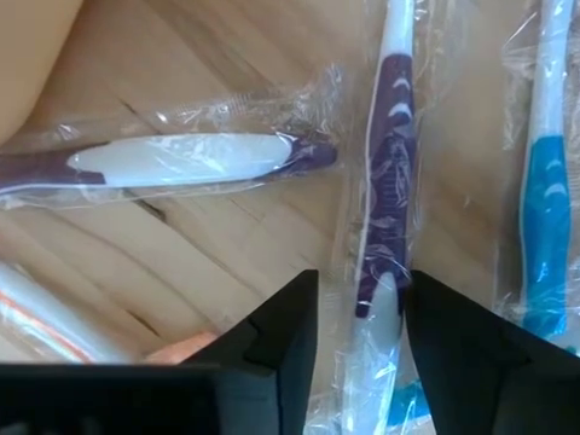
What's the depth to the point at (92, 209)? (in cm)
~12.2 cm.
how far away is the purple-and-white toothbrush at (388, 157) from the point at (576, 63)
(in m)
~0.045 m.
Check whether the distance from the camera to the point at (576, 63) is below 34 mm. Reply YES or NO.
NO.
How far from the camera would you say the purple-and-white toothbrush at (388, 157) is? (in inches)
~3.6 in.
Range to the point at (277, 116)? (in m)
~0.100 m.
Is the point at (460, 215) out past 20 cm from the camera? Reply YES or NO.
NO.
